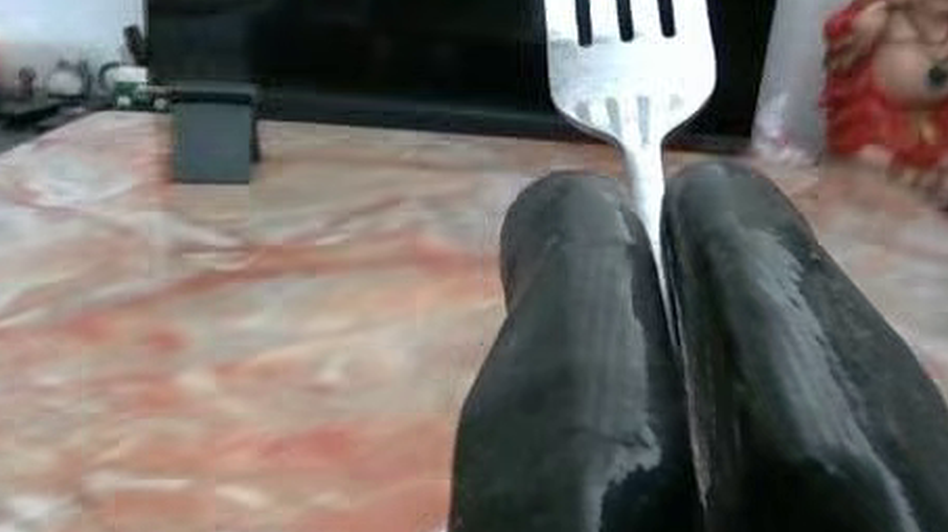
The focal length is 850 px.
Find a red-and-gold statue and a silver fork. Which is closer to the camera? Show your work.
Red-and-gold statue: at (911, 76), depth ≈ 145.1 cm
Silver fork: at (622, 89), depth ≈ 11.7 cm
Comparison: 11.7 < 145.1
Closer to the camera: silver fork
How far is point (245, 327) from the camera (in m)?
0.473
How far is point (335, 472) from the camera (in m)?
0.358
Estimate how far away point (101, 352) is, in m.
0.433
